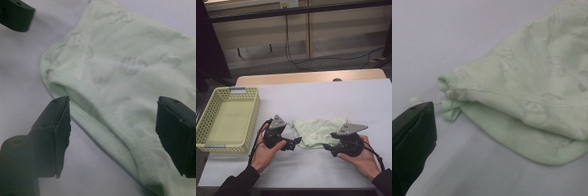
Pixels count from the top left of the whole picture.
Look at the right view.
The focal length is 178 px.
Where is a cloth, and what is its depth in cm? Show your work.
Location: (543, 82)
Edges: (511, 34), (583, 154)
Span in pixels = √((583 − 511)² + (154 − 34)²) = 140 px
Real span ≈ 12.5 cm
Depth = focal length × real span / span in pixels = 178 × 12.5 / 140 = 15.9 cm
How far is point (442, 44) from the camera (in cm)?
19.7
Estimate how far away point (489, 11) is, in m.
0.241
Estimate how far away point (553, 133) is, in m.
0.140
